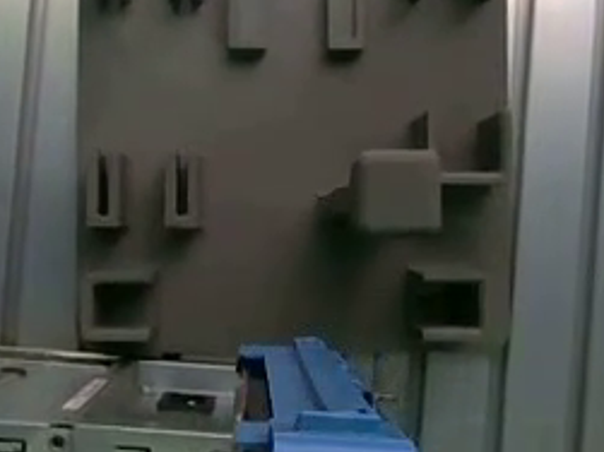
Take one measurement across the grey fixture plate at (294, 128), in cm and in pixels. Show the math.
Actual size ≈ 20.1 cm
Edge pixels: (78, 131), (508, 131)
Size in pixels = 508 - 78 = 430 px
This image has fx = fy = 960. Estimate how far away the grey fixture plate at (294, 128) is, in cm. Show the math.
Distance from the camera = focal length × actual size / size in pixels = 960 × 20.1 / 430 = 44.9 cm
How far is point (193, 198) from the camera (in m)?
0.436
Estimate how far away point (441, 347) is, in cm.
46.3
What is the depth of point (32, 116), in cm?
46.4
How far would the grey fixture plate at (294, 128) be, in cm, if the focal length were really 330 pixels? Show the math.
Distance from the camera = focal length × actual size / size in pixels = 330 × 20.1 / 430 = 15.4 cm
